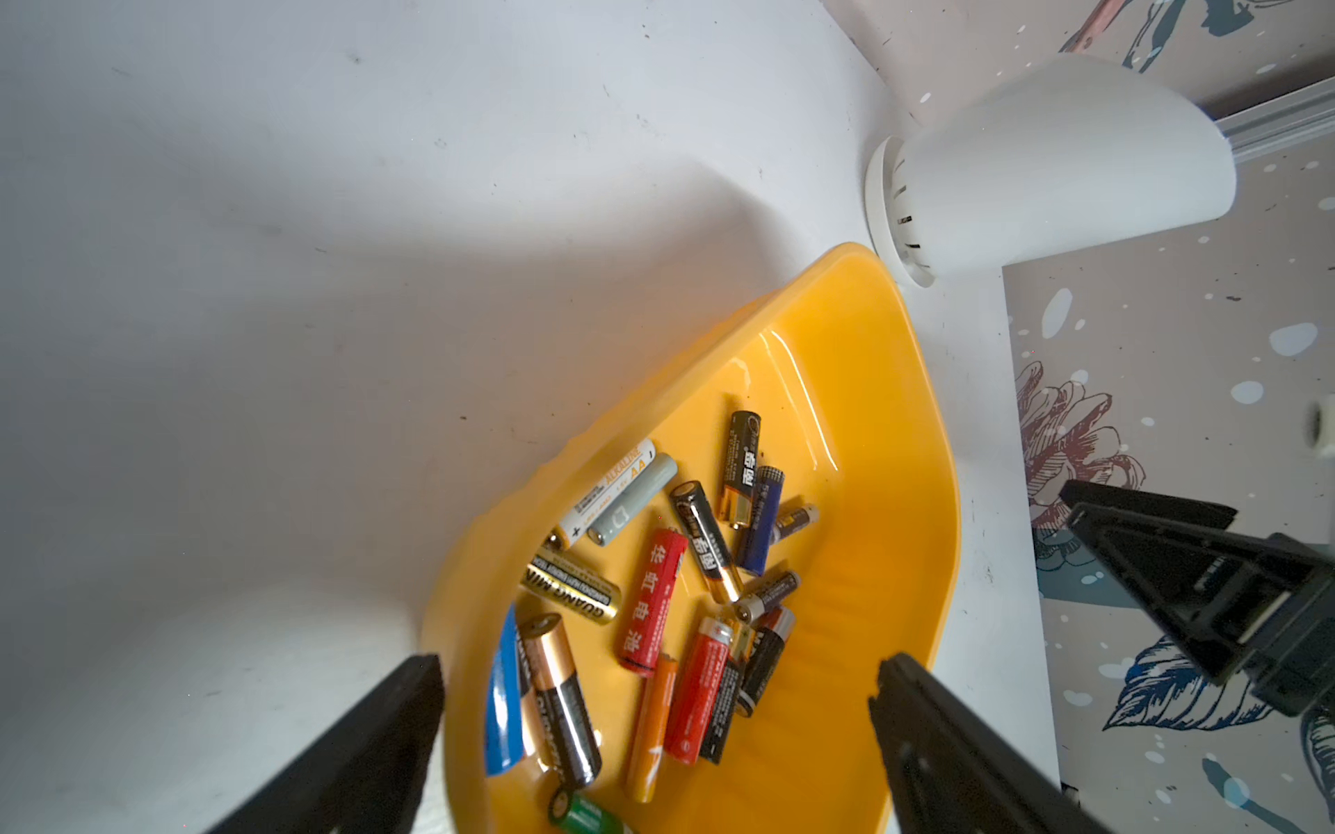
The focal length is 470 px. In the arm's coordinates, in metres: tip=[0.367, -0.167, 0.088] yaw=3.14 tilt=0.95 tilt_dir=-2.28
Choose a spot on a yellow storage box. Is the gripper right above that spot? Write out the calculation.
Yellow storage box: at (904, 433)
Going straight down, the gripper lands at: (516, 619)
Gap right in the image ≈ 0.190 m
Gap up in the image ≈ 0.066 m
Image right, in the arm's axes = (cos(yaw), sin(yaw)) = (cos(3.14), sin(3.14)) = (-1.000, 0.002)
Image up, in the arm's axes = (-sin(yaw), cos(yaw)) = (-0.002, -1.000)
Move = gap right · image right + gap up · image up = 0.190 · (-1.000, 0.002) + 0.066 · (-0.002, -1.000) = (-0.190, -0.066) m
Target = tip + move = (0.367, -0.167) + (-0.190, -0.066) = (0.177, -0.233) m
Distance to move = √((-0.190)² + (-0.066)²) = 0.201 m
Lined up (within 0.02 m)? 0.201 ≥ 0.02, so no
